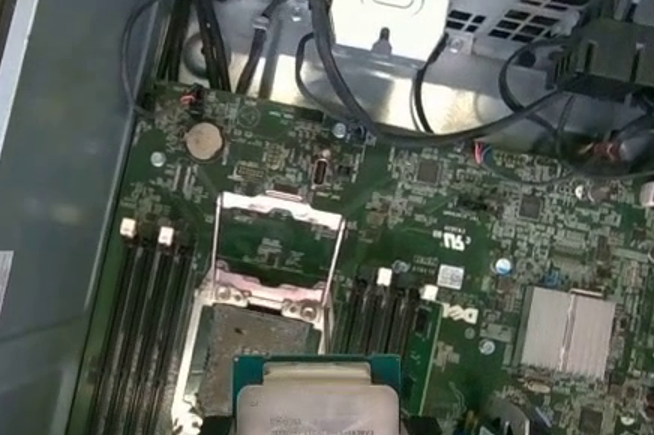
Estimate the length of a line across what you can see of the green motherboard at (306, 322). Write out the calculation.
True span ≈ 30.1 cm
Edges: (101, 280), (651, 393)
Span in the image = √((651 − 101)² + (393 − 280)²) = 561 px
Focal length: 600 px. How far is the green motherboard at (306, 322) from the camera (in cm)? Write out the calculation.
Distance from the camera = focal length × true span ÷ span in the image = 600 × 30.1 ÷ 561 = 32.2 cm
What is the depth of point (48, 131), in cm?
22.1
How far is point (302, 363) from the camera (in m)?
0.162
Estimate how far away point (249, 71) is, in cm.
34.3
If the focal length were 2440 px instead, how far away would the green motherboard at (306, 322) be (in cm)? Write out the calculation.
Distance from the camera = focal length × true span ÷ span in the image = 2440 × 30.1 ÷ 561 = 130.9 cm
